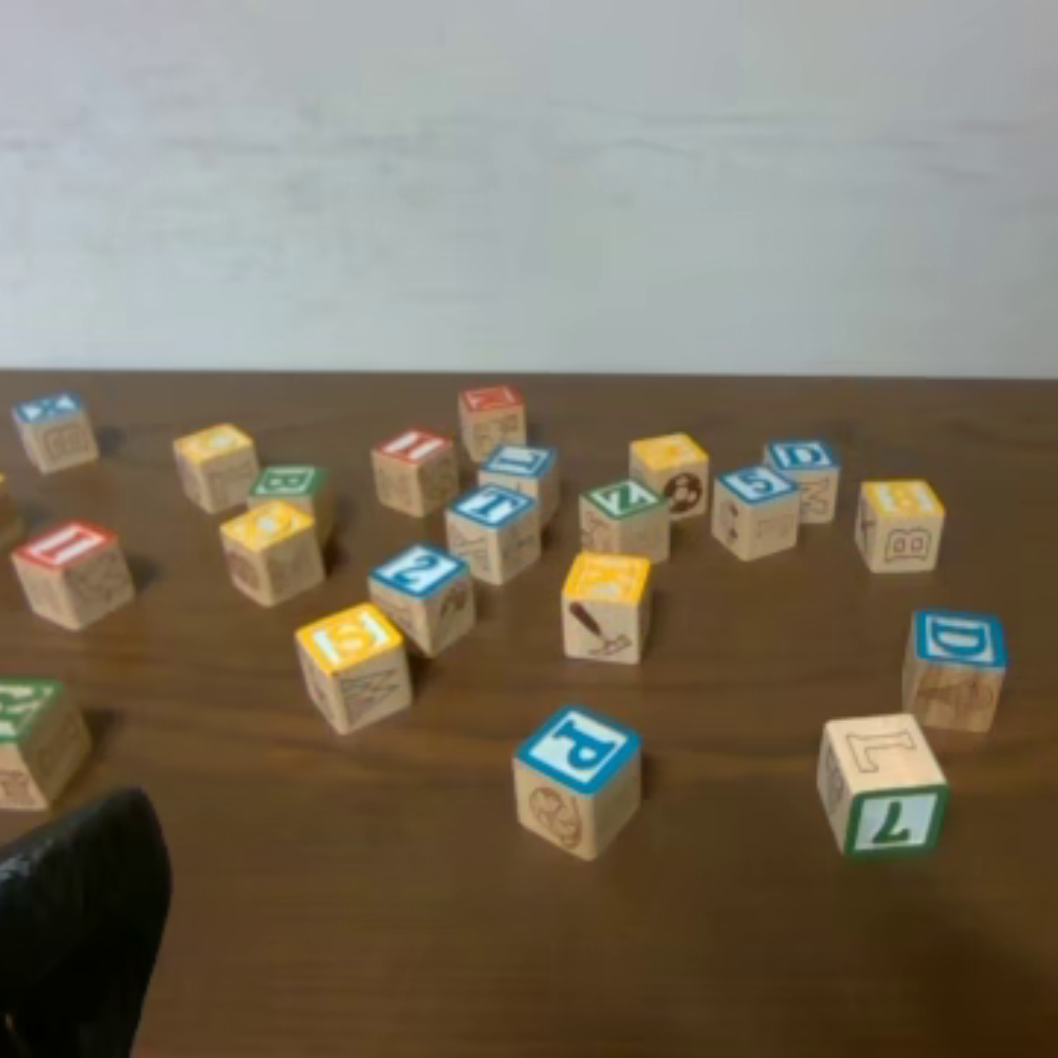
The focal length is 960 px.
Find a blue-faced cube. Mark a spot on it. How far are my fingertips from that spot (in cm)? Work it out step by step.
Where the fingertips would meet: pixel (632, 875), depth ~ 9.5 cm
Blue-faced cube: pixel (574, 762), depth ~ 28.8 cm
Forward = object depth - fingertip depth = 28.8 - 9.5 = 19.3 cm
Right of the fingertips ~ -1.8 cm
Down from the fingertips ~ 3.7 cm
Total distance = sqrt(forward**2 + right**2 + down**2) = sqrt(19.3**2 + (-1.8)**2 + 3.7**2) = 19.7 cm
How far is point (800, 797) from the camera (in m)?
0.314
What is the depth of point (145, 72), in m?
0.534
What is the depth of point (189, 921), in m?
0.275
